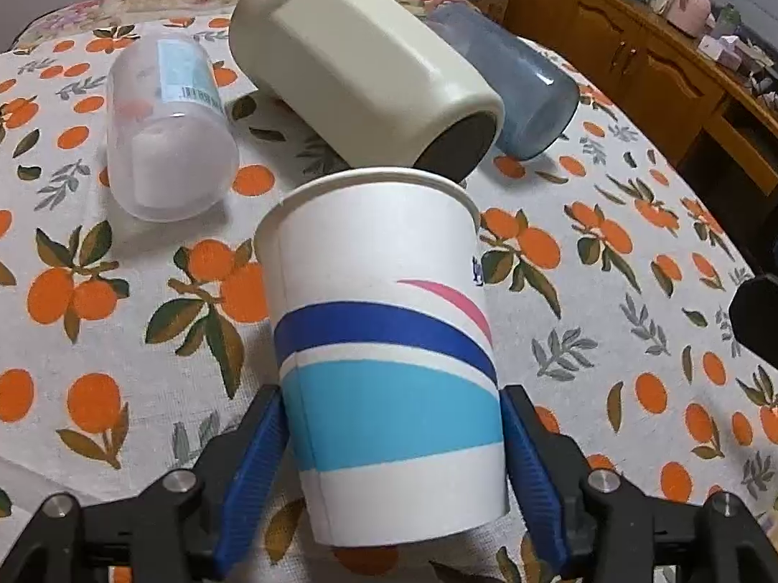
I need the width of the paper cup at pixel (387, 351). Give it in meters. Somewhere near 0.052 meters.
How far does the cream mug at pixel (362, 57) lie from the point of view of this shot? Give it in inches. Its depth is about 6.4 inches.
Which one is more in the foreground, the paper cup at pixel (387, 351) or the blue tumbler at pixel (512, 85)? The paper cup is the nearer one.
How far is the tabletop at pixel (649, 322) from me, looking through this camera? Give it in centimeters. It's roughly 20.1 centimeters from the lens.
